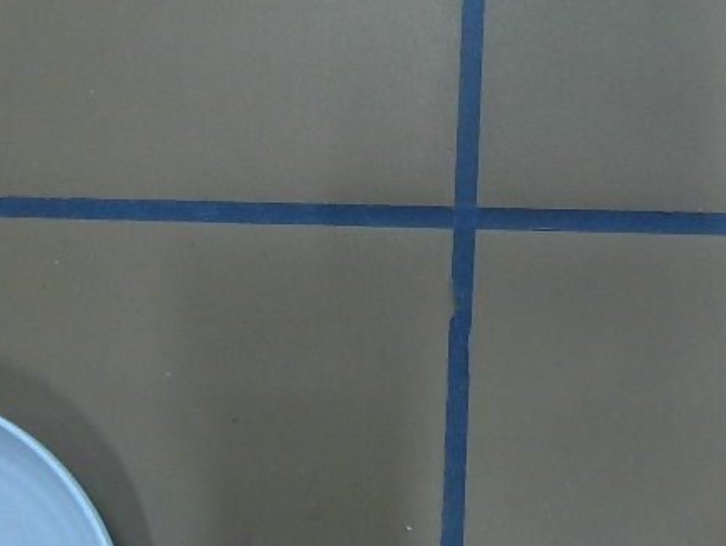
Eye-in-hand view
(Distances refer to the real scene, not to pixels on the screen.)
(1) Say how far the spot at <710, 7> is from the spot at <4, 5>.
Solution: Approx. 337 mm
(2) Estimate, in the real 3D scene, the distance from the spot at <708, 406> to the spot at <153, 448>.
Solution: Approx. 257 mm
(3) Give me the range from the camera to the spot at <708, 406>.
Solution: Approx. 334 mm
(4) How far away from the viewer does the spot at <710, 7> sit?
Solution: Approx. 344 mm
